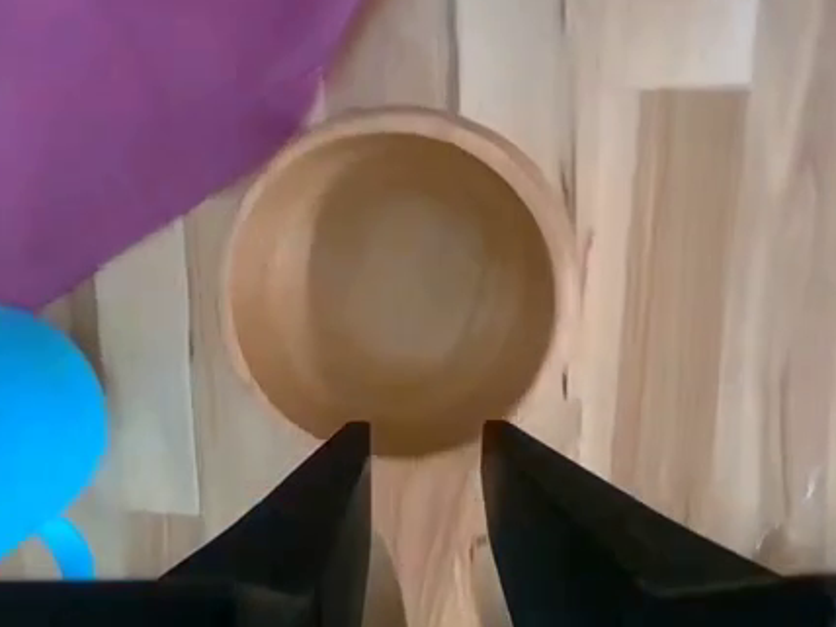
Quick sanity check: is the purple cloth at pixel (30, 122) closer than 5 inches to the end effector tips?
Answer: nope
